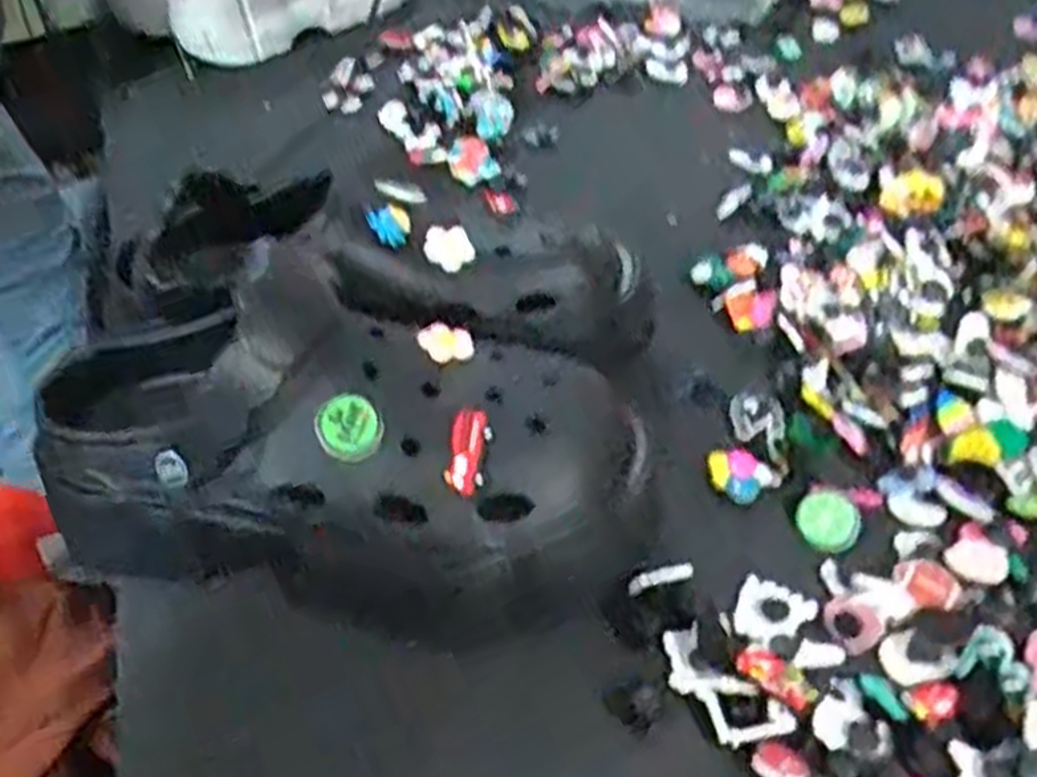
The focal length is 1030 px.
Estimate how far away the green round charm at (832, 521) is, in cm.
45.3
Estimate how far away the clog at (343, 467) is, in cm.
43.4
